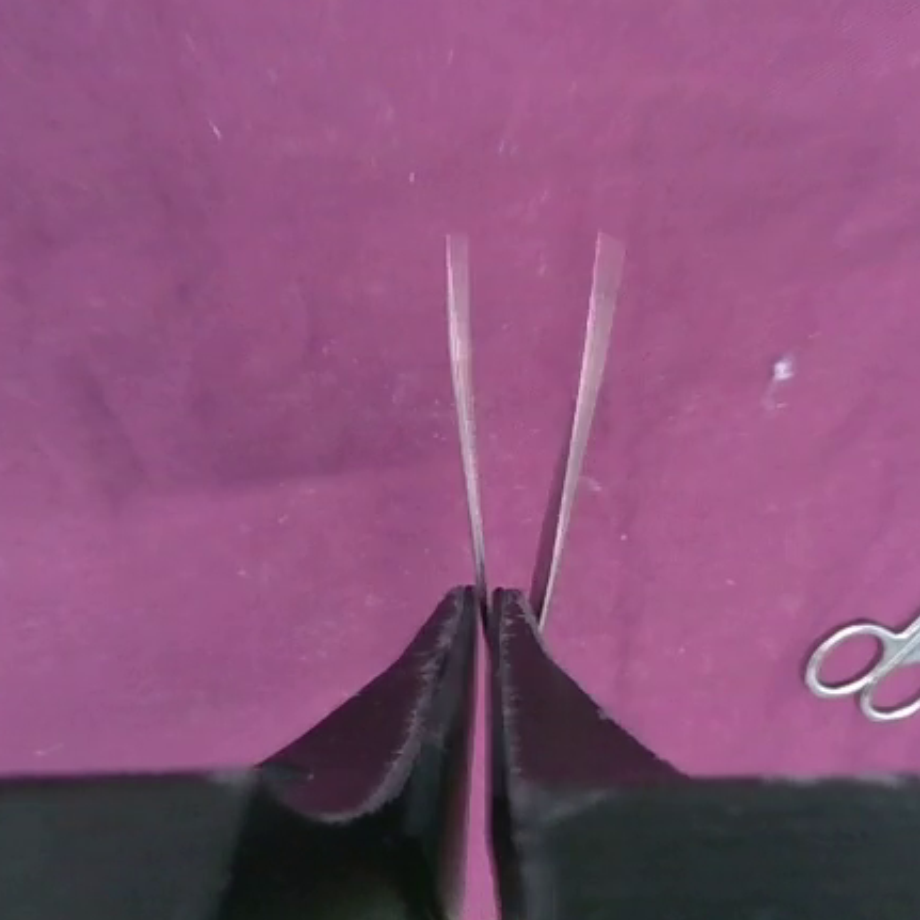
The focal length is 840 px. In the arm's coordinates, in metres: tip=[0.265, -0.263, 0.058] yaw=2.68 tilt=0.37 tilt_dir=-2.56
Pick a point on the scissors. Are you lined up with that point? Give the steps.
Scissors: at (899, 645)
Going straight down, the gripper lands at: (456, 479)
Gap right in the picture ≈ 0.130 m
Gap up in the picture ≈ -0.074 m
Picture right, in the arm's axes = (cos(yaw), sin(yaw)) = (cos(2.68), sin(2.68)) = (-0.895, 0.445)
Picture up, in the arm's axes = (-sin(yaw), cos(yaw)) = (-0.445, -0.895)
Move = gap right × picture right + gap up × picture up = 0.130 × (-0.895, 0.445) + (-0.074) × (-0.445, -0.895) = (-0.083, 0.124) m
Target = tip + move = (0.265, -0.263) + (-0.083, 0.124) = (0.182, -0.139) m
Distance to move = √((-0.083)² + 0.124²) = 0.149 m
Lined up (within 0.02 m)? 0.149 ≥ 0.02, so no
